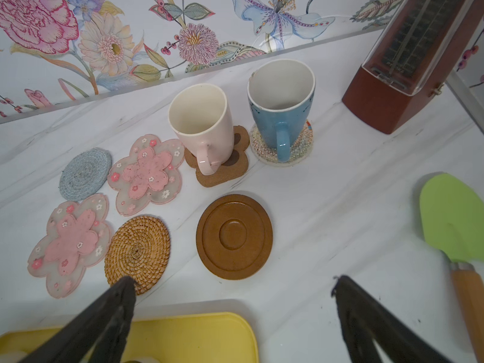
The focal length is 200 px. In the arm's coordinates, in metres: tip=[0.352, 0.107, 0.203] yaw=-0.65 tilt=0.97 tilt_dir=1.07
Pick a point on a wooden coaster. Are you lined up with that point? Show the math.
Wooden coaster: at (235, 227)
Going straight down, the gripper lands at: (262, 286)
Offset right in the picture ≈ -0.032 m
Offset up in the picture ≈ 0.071 m
Picture right, in the arm's axes = (cos(yaw), sin(yaw)) = (cos(-0.65), sin(-0.65)) = (0.796, -0.605)
Picture up, in the arm's axes = (-sin(yaw), cos(yaw)) = (0.605, 0.796)
Move = offset right * picture right + offset up * picture up = -0.032 * (0.796, -0.605) + 0.071 * (0.605, 0.796) = (0.017, 0.076) m
Goal = tip + move = (0.352, 0.107) + (0.017, 0.076) = (0.369, 0.183) m
Length of the move = sqrt(0.017^2 + 0.076^2) = 0.078 m
Lined up (within 0.02 m)? 0.078 >= 0.02, so no
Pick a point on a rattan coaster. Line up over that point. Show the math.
Rattan coaster: at (138, 255)
Going straight down, the gripper lands at: (262, 286)
Offset right in the picture ≈ -0.182 m
Offset up in the picture ≈ 0.041 m
Picture right, in the arm's axes = (cos(yaw), sin(yaw)) = (cos(-0.65), sin(-0.65)) = (0.796, -0.605)
Picture up, in the arm's axes = (-sin(yaw), cos(yaw)) = (0.605, 0.796)
Move = offset right * picture right + offset up * picture up = -0.182 * (0.796, -0.605) + 0.041 * (0.605, 0.796) = (-0.120, 0.143) m
Goal = tip + move = (0.352, 0.107) + (-0.120, 0.143) = (0.232, 0.250) m
Length of the move = sqrt((-0.120)^2 + 0.143^2) = 0.187 m
Lined up already (within 0.02 m)? 0.187 >= 0.02, so no
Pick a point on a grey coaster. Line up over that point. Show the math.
Grey coaster: at (83, 177)
Going straight down, the gripper lands at: (262, 286)
Offset right in the picture ≈ -0.330 m
Offset up in the picture ≈ 0.179 m
Picture right, in the arm's axes = (cos(yaw), sin(yaw)) = (cos(-0.65), sin(-0.65)) = (0.796, -0.605)
Picture up, in the arm's axes = (-sin(yaw), cos(yaw)) = (0.605, 0.796)
Move = offset right * picture right + offset up * picture up = -0.330 * (0.796, -0.605) + 0.179 * (0.605, 0.796) = (-0.154, 0.342) m
Goal = tip + move = (0.352, 0.107) + (-0.154, 0.342) = (0.198, 0.449) m
Length of the move = sqrt((-0.154)^2 + 0.342^2) = 0.375 m
Lined up already (within 0.02 m)? 0.375 >= 0.02, so no
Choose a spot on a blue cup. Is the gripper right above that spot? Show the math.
Blue cup: at (281, 83)
Going straight down, the gripper lands at: (262, 286)
Offset right in the picture ≈ 0.052 m
Offset up in the picture ≈ 0.232 m
Picture right, in the arm's axes = (cos(yaw), sin(yaw)) = (cos(-0.65), sin(-0.65)) = (0.796, -0.605)
Picture up, in the arm's axes = (-sin(yaw), cos(yaw)) = (0.605, 0.796)
Move = offset right * picture right + offset up * picture up = 0.052 * (0.796, -0.605) + 0.232 * (0.605, 0.796) = (0.182, 0.153) m
Goal = tip + move = (0.352, 0.107) + (0.182, 0.153) = (0.534, 0.260) m
Length of the move = sqrt(0.182^2 + 0.153^2) = 0.238 m
Lined up (within 0.02 m)? 0.238 >= 0.02, so no
